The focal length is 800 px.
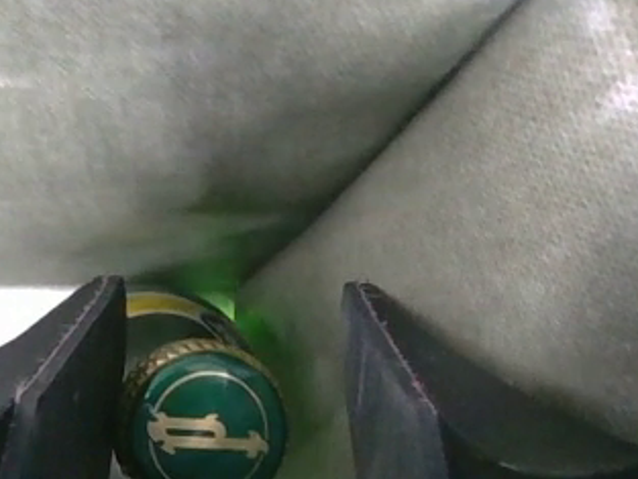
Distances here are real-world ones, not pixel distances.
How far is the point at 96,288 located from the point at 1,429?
6.0 centimetres

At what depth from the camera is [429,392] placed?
9.5 cm

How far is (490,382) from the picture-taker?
0.099 m

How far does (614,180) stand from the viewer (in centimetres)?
10.2

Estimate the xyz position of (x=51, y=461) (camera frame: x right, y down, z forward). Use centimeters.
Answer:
(-3.2, 2.6, 9.3)

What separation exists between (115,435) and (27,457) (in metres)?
0.046

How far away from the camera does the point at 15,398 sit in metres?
0.086

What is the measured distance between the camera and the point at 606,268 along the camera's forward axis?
0.339ft

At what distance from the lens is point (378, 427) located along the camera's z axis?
0.382 ft

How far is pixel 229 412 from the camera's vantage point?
4.91 inches

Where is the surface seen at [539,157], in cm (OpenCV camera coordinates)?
(3.0, -1.1, 11.3)

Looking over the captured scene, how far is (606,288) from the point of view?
4.07 inches

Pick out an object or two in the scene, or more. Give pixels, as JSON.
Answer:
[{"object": "bag", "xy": [3, 88]}, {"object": "green bottle", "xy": [202, 431]}]

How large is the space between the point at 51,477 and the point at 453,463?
48mm
